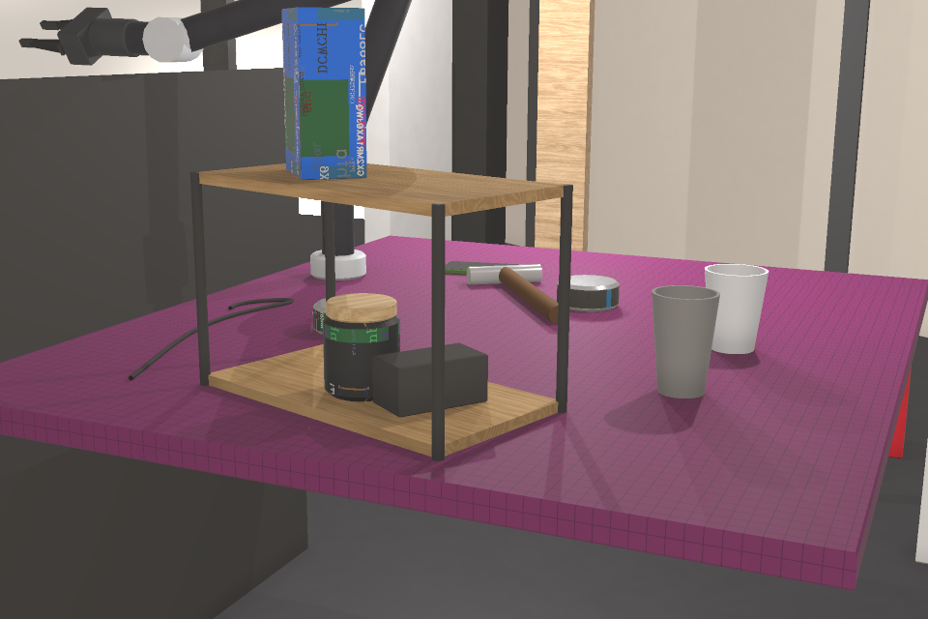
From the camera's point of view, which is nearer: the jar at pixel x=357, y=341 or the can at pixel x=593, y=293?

The jar.

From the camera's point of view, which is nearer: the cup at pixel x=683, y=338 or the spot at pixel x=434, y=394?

The spot at pixel x=434, y=394.

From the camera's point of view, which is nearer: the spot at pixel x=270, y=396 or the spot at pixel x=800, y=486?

The spot at pixel x=800, y=486.

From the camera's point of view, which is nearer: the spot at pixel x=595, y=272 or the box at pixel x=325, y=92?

The box at pixel x=325, y=92.

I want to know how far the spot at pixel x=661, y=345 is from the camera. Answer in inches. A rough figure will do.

47 inches.

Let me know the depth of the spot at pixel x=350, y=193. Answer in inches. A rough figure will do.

41 inches.

